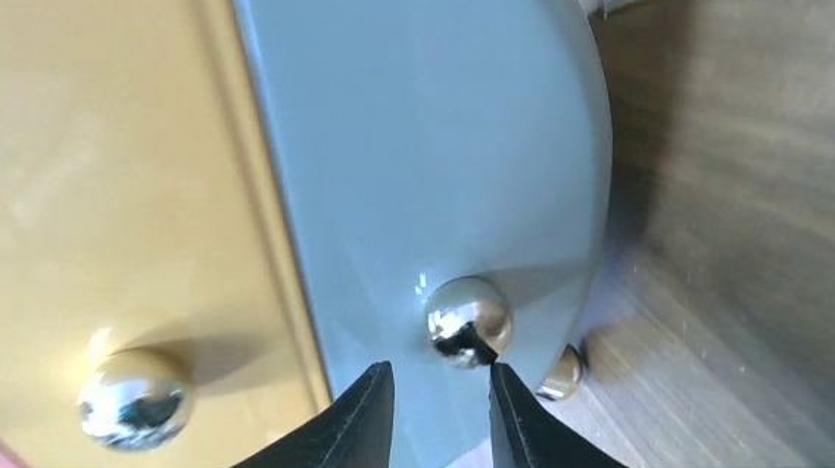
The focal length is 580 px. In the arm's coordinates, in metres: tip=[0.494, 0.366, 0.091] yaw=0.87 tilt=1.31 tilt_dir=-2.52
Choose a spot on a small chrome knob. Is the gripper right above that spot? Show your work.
Small chrome knob: pixel (137, 399)
Where the gripper would land: (678, 326)
Offset right in the picture: about 0.002 m
Offset up in the picture: about 0.013 m, ignoring height (the point only appears below the landing spot because of the viewpoint)
Picture right, in the arm's axes = (cos(yaw), sin(yaw)) = (cos(0.87), sin(0.87)) = (0.645, 0.764)
Picture up, in the arm's axes = (-sin(yaw), cos(yaw)) = (-0.764, 0.645)
Move = offset right * picture right + offset up * picture up = 0.002 * (0.645, 0.764) + 0.013 * (-0.764, 0.645) = (-0.009, 0.010) m
New position = tip + move = (0.494, 0.366) + (-0.009, 0.010) = (0.485, 0.376) m
Length of the move = sqrt((-0.009)^2 + 0.010^2) = 0.013 m
Lined up (within 0.02 m)? 0.013 < 0.02, so yes
